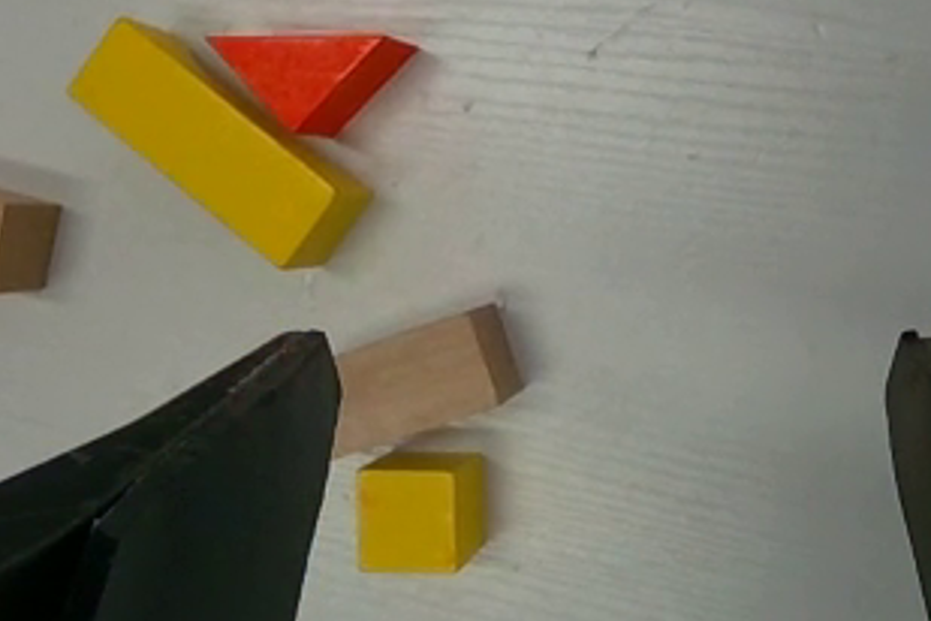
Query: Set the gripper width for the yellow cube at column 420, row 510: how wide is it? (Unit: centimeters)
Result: 3.3 cm
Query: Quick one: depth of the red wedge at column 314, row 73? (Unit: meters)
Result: 0.289 m
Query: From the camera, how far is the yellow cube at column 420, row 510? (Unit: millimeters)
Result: 285 mm
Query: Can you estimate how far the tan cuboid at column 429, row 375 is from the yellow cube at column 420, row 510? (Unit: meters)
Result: 0.033 m
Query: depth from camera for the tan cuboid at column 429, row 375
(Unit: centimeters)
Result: 28.5 cm
